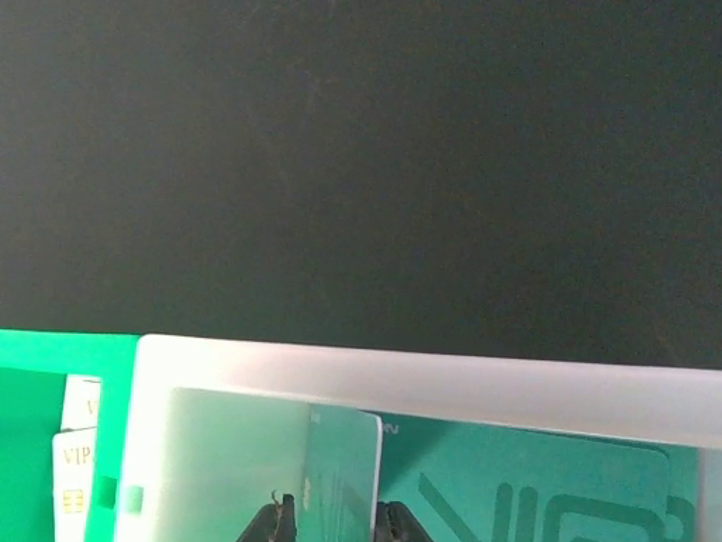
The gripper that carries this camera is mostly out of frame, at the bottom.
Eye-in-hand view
**Question:** Is the teal credit card seen at (552,524) further left than the gripper is?
**Answer:** no

